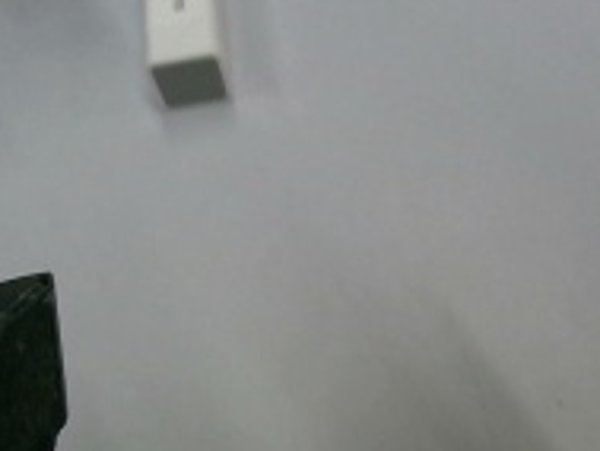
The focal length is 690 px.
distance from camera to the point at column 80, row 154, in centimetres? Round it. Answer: 19 cm
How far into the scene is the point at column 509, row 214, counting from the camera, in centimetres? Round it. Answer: 17 cm
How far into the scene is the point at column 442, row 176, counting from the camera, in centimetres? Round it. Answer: 17 cm
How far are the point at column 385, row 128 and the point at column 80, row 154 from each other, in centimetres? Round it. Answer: 8 cm
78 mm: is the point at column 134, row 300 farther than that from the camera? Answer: Yep
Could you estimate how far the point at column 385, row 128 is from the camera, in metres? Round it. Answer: 0.18 m
